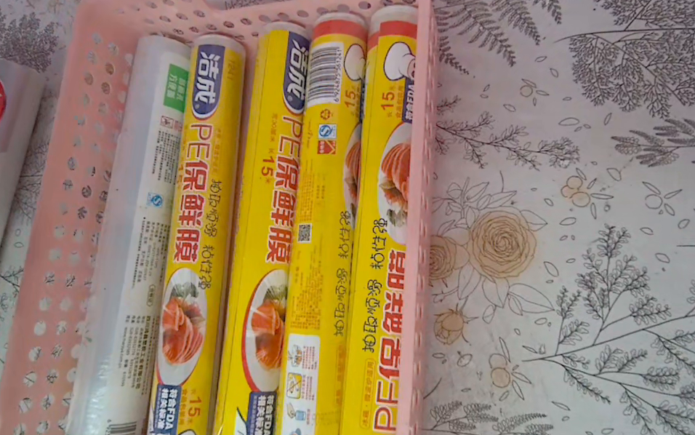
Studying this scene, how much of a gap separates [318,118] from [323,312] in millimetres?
112

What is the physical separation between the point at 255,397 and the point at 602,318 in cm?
20.3

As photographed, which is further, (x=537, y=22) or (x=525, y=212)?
(x=537, y=22)

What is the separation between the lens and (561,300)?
282 millimetres

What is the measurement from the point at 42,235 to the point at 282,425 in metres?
0.198

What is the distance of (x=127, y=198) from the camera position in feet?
1.138

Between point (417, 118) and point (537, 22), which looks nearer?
point (417, 118)

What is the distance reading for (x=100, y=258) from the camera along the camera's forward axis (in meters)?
0.344

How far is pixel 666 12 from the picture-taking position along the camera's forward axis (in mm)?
292

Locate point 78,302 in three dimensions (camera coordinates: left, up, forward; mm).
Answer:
(191, -55, 350)

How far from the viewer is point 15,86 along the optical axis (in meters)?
0.437

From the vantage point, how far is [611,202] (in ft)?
0.926

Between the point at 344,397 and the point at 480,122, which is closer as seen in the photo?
the point at 344,397

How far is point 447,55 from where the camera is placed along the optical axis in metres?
0.334

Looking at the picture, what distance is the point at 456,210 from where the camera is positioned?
312 millimetres

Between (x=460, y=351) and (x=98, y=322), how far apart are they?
238 millimetres

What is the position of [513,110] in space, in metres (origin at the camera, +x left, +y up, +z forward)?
(-0.106, 0.065, 0.312)

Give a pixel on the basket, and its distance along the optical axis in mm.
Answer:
(51, 225), 333 mm
